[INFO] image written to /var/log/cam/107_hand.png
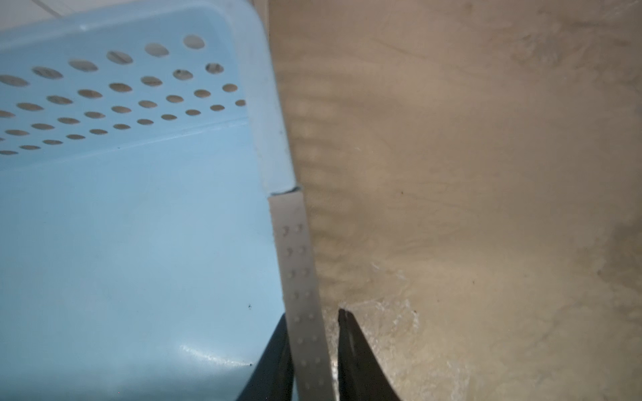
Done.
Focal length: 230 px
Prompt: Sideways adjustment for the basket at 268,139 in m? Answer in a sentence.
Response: The sideways correction needed to align the end effector with the basket at 268,139 is 0.017 m to the left.

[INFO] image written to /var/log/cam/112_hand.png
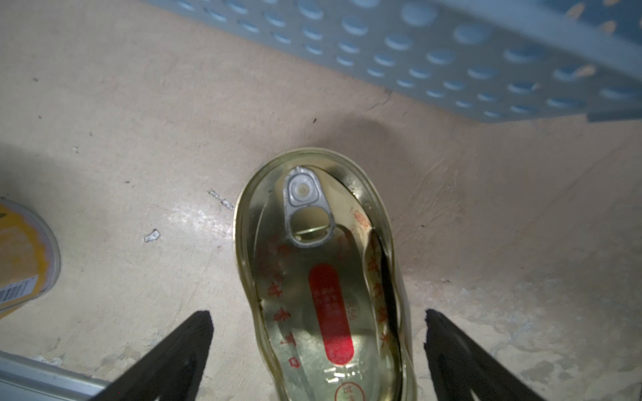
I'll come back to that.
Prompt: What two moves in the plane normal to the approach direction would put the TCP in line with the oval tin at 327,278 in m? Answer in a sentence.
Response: In the wrist camera view, aligning the jaws with the oval tin at 327,278 takes a move of 0.004 m to the right and 0.013 m up.

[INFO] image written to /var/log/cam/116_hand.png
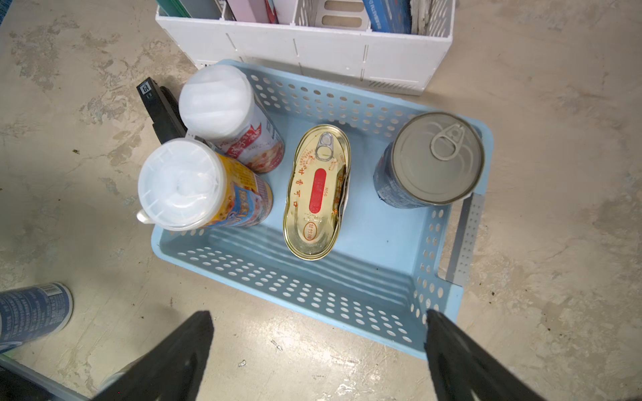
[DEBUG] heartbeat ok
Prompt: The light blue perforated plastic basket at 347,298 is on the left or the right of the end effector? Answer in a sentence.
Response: Measured against the claw, the light blue perforated plastic basket at 347,298 lies right.

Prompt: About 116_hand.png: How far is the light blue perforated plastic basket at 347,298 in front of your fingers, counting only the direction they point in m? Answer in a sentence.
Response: Ignoring sideways offset, the light blue perforated plastic basket at 347,298 is ahead of the fingertips along the approach axis by 0.131 m.

